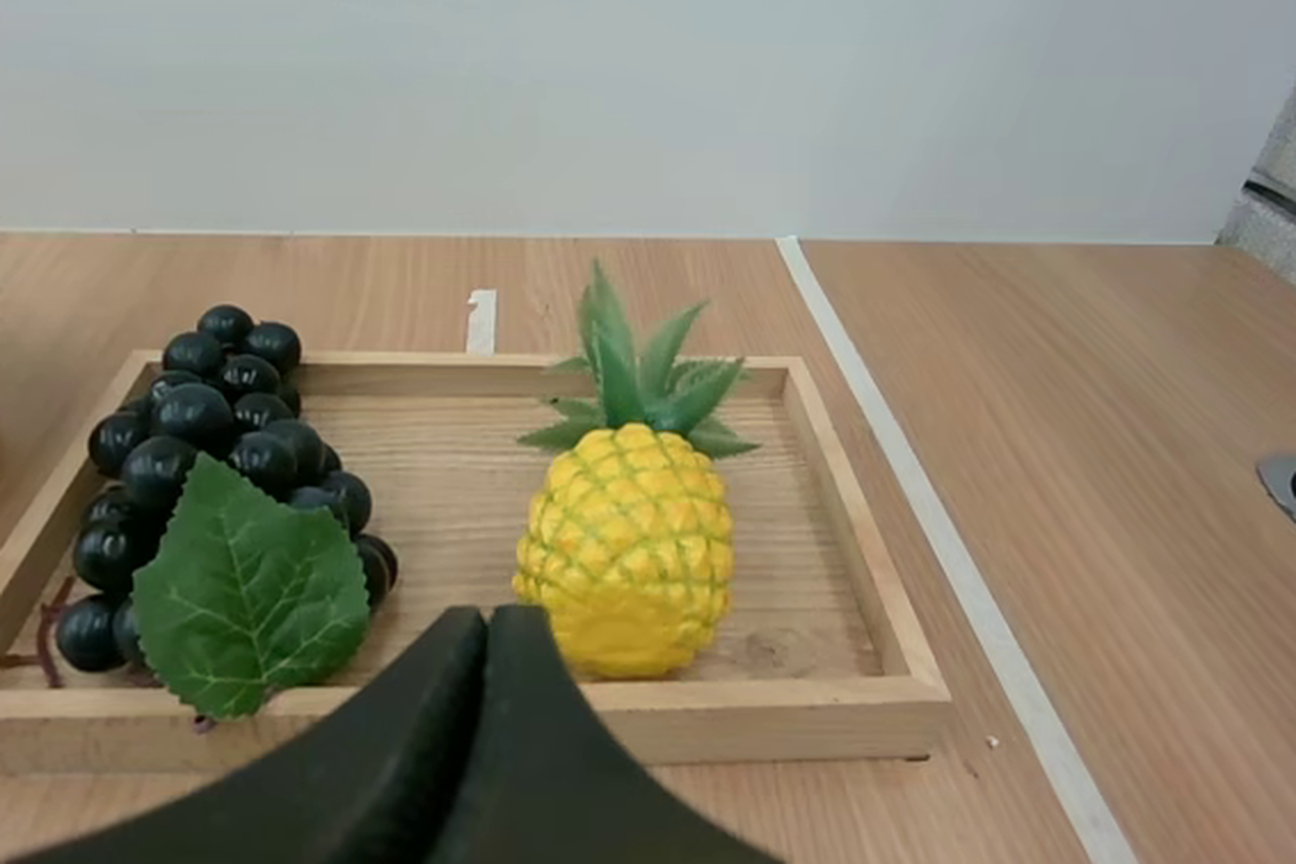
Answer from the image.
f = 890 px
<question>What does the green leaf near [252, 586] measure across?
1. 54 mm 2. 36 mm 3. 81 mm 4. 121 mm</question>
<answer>1</answer>
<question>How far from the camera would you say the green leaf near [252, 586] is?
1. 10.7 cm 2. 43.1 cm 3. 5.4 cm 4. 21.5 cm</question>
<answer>4</answer>
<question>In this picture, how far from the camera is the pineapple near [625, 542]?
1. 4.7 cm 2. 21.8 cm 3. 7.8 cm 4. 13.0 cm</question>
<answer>2</answer>
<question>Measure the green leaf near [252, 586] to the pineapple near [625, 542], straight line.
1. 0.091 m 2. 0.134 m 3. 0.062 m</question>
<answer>1</answer>
